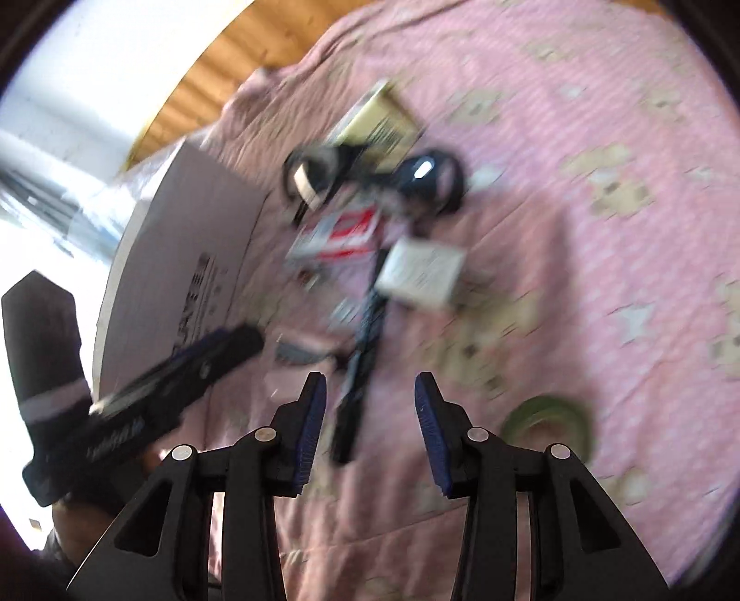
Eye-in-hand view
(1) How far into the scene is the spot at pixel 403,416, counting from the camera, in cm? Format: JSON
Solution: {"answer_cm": 14.3}
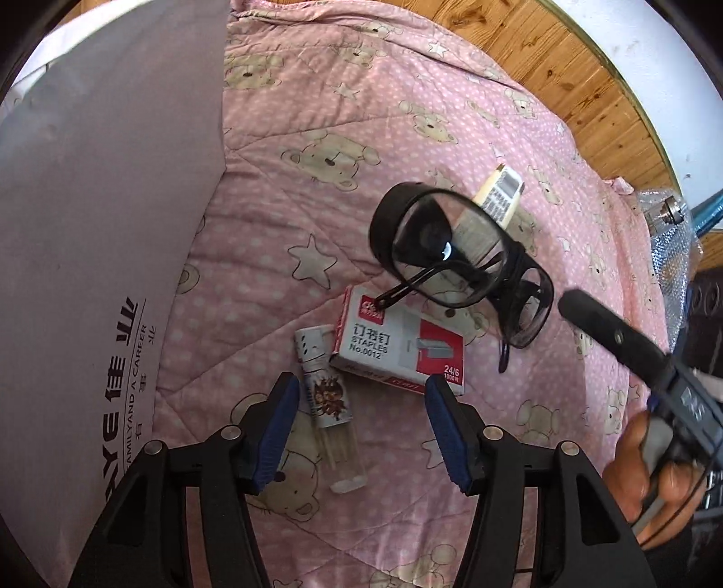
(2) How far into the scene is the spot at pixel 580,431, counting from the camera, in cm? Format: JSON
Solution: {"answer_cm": 17.9}
